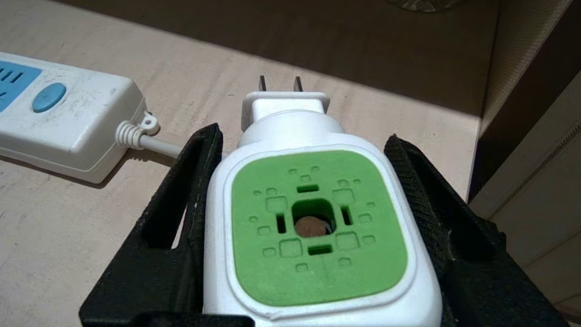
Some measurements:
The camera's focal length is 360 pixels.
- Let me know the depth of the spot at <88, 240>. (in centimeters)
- Around 16.0 cm.
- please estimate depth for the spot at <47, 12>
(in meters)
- It's 0.292 m away.
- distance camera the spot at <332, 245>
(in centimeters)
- Estimated at 7.2 cm.
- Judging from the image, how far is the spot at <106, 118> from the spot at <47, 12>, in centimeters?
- Around 19.3 cm, point to point.
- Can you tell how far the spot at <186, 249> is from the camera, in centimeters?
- Around 7.4 cm.
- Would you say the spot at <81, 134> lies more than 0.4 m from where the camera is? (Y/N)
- N
